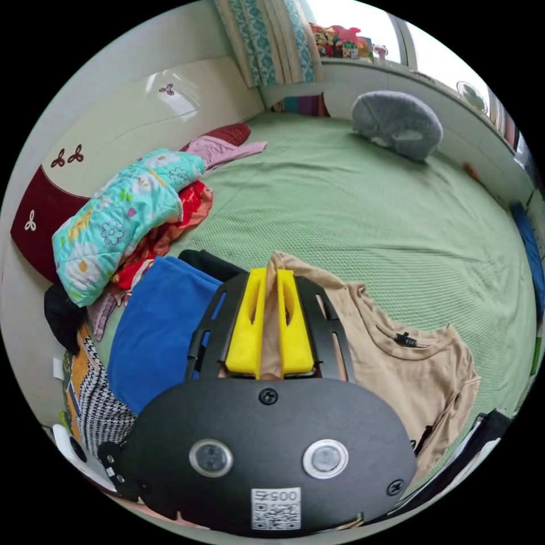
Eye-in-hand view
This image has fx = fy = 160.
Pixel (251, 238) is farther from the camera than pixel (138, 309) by 16 cm.
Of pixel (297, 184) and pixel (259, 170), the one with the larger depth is pixel (259, 170).
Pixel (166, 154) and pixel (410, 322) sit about 88 cm from each other.
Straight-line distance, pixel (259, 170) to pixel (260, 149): 20 cm.
